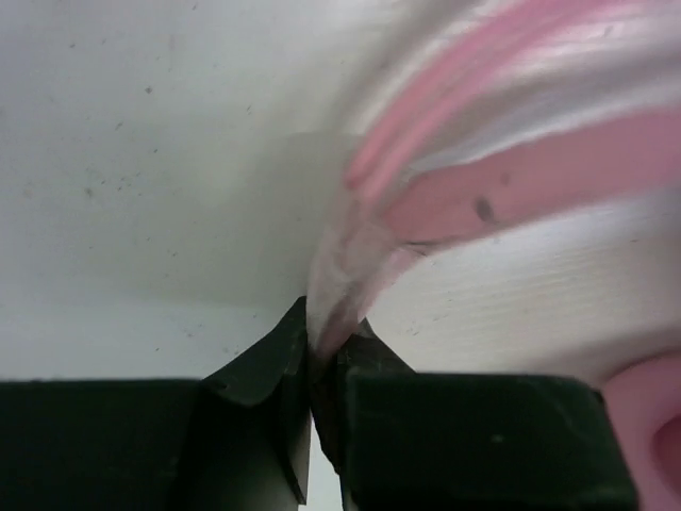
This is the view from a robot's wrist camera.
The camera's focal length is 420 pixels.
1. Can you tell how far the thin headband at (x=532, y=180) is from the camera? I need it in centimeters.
Around 13.6 centimeters.
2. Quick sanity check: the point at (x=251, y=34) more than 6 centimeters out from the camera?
Yes.
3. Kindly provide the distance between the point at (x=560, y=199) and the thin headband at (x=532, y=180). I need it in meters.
Around 0.013 meters.
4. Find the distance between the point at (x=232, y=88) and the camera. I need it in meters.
Around 0.117 meters.
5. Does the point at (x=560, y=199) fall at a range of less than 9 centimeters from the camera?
No.
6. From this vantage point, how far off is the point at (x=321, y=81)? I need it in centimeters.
Around 11.7 centimeters.
